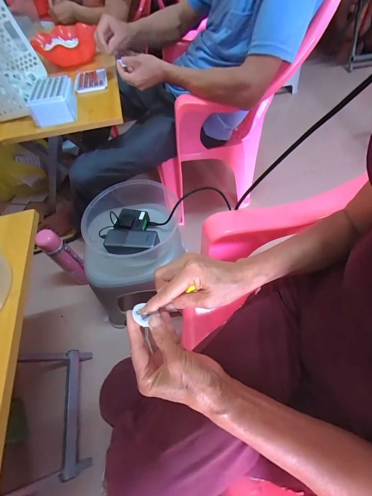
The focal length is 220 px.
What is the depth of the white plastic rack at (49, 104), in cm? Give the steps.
Opposite edges: (51, 75), (51, 126)
Real size ≈ 12.7 cm
Apparent size = 126 - 75 = 51 px
Distance = focal length * real size / apparent size = 220 * 12.7 / 51 = 54.8 cm
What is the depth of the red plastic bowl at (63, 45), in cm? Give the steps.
Opposite edges: (30, 43), (95, 43)
Real size ≈ 22.2 cm
Apparent size = 95 - 30 = 65 px
Distance = focal length * real size / apparent size = 220 * 22.2 / 65 = 75.1 cm
